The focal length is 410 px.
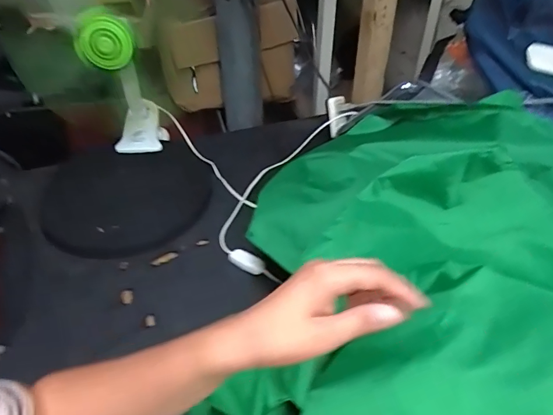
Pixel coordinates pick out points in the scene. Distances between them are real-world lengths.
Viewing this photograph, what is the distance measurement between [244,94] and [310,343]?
46.66 inches

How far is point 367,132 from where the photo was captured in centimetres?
65.8

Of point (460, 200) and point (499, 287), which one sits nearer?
point (499, 287)

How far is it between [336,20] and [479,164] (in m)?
0.850

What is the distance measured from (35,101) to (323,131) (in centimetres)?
102.3

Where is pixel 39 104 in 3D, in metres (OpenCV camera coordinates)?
(-0.731, -0.318, 1.306)

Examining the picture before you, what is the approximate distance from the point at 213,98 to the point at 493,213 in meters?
1.055

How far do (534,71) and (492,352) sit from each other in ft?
1.421

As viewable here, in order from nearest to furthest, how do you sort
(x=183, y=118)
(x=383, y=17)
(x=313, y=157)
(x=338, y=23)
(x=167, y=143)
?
(x=313, y=157), (x=167, y=143), (x=383, y=17), (x=338, y=23), (x=183, y=118)

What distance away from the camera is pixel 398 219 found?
49.0 cm

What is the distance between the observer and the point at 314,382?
40.0 cm

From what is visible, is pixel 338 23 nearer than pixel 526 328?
No

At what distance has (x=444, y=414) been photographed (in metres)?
0.400

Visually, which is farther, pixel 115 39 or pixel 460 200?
pixel 115 39

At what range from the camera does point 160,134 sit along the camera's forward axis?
882 mm

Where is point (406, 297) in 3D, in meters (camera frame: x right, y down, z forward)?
(0.093, 0.064, 0.290)

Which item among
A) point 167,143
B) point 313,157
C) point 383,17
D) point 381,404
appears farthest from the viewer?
point 383,17

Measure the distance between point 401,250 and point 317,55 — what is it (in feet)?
2.987

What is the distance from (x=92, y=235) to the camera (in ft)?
2.132

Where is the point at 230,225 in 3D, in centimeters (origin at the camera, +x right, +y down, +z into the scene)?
(-7.7, 3.1, 70.1)

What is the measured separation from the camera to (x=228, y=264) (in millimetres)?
631

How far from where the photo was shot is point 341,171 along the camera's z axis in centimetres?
55.7

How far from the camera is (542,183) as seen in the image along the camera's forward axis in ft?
1.678
